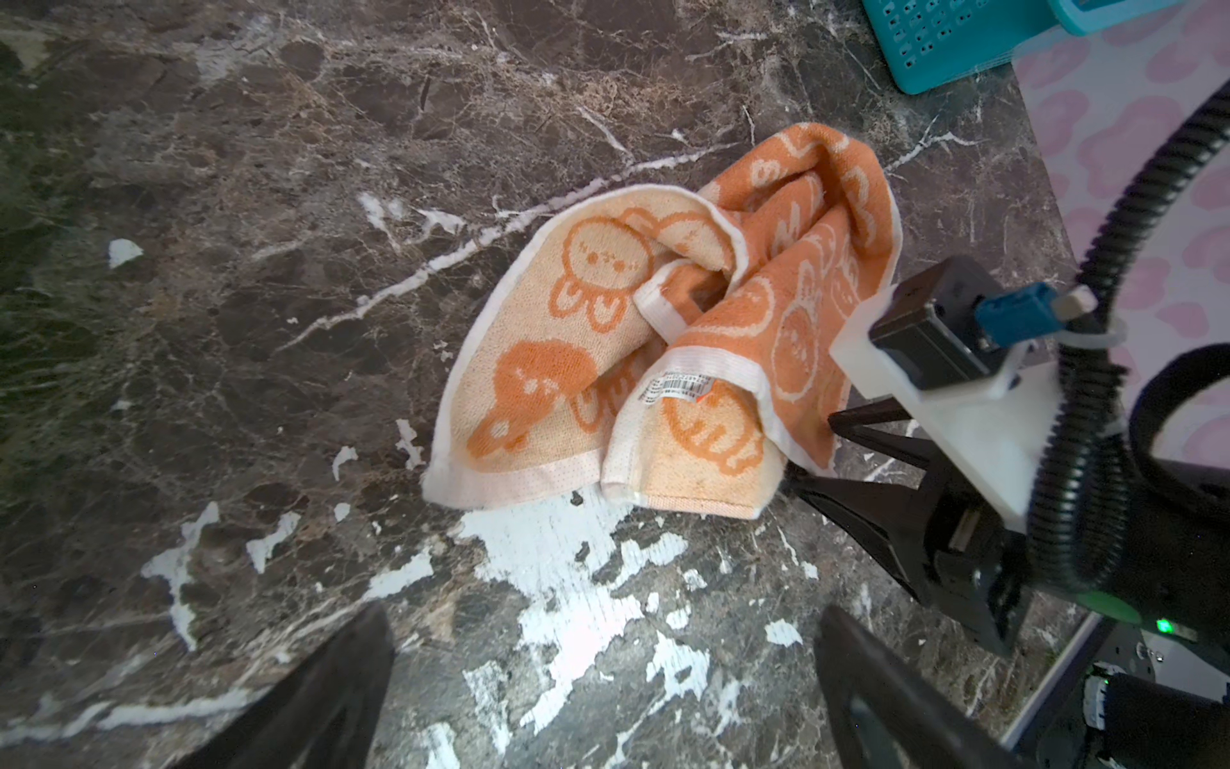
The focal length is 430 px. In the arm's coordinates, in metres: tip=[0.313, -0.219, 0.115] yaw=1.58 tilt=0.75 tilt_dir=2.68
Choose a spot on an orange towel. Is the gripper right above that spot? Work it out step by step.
Orange towel: pixel (565, 347)
Where the gripper would land: (498, 550)
Error right in the picture ≈ 0.024 m
Error up in the picture ≈ 0.085 m
Picture right, in the arm's axes = (cos(yaw), sin(yaw)) = (cos(1.58), sin(1.58)) = (-0.009, 1.000)
Picture up, in the arm's axes = (-sin(yaw), cos(yaw)) = (-1.000, -0.009)
Move = error right × picture right + error up × picture up = 0.024 × (-0.009, 1.000) + 0.085 × (-1.000, -0.009) = (-0.085, 0.023) m
Target = tip + move = (0.313, -0.219) + (-0.085, 0.023) = (0.228, -0.196) m
Length of the move = √((-0.085)² + 0.023²) = 0.088 m
Lined up (within 0.02 m)? 0.088 ≥ 0.02, so no
